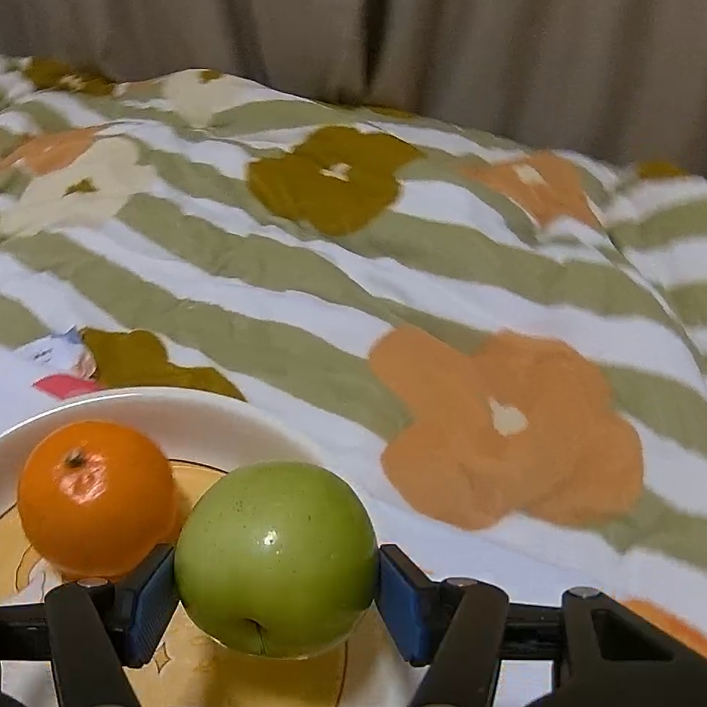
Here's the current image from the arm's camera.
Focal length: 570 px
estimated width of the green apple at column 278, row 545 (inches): 1.8
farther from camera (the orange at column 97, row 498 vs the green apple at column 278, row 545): orange
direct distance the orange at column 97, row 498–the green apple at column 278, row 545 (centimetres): 8.9
